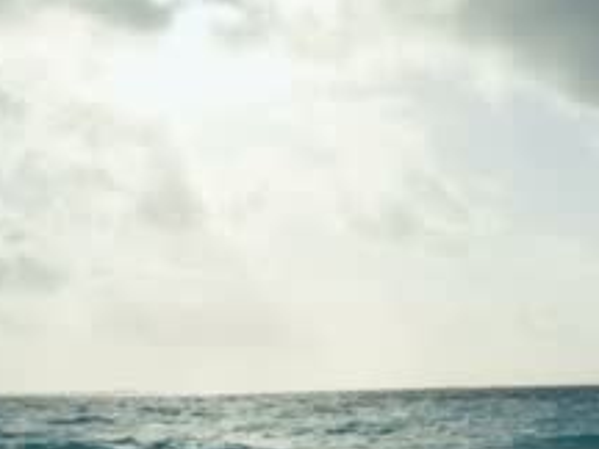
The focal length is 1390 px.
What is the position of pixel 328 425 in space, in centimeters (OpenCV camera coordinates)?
(102, 703, 4889)

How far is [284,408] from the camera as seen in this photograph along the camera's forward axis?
7569 centimetres

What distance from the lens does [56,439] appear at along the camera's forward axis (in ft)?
123

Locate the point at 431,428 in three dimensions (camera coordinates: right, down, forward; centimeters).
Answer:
(415, 642, 4402)

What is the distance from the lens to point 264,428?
152 ft

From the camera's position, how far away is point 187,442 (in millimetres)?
36215

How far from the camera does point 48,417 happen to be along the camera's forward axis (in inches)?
2447

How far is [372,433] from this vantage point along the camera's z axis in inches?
1624

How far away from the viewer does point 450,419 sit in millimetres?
52362

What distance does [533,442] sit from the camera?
3458 cm

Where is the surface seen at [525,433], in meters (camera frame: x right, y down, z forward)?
(6.42, 5.95, 39.75)

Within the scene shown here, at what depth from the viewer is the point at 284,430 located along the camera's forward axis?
43934mm
